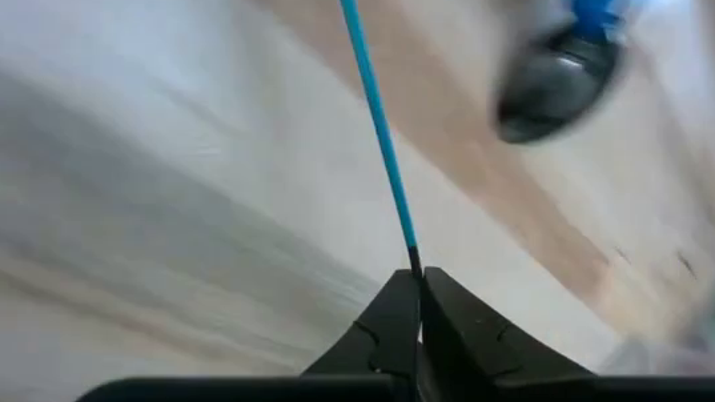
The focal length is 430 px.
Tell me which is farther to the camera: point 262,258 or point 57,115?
point 262,258

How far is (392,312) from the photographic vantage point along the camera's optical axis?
0.079 metres

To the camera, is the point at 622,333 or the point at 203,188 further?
the point at 622,333

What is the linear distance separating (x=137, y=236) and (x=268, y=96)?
0.047m

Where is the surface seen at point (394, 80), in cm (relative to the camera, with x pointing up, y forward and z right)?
(3.8, 13.6, 1.2)

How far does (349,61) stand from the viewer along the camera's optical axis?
0.126 m

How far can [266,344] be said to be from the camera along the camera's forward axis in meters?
0.124

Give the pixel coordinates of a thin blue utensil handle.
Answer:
[377, 116]

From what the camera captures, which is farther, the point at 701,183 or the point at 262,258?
the point at 701,183

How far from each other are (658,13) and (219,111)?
0.800 feet

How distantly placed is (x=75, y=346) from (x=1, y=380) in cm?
1.3

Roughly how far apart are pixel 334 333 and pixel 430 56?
9.5 cm

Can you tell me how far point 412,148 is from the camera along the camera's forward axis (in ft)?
0.472

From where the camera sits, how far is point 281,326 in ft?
0.414

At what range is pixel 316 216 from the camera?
12.7 centimetres

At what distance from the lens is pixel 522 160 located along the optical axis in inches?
6.99

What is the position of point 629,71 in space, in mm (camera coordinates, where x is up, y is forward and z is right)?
(68, 217, 142)

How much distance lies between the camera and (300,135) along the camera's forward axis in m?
0.121
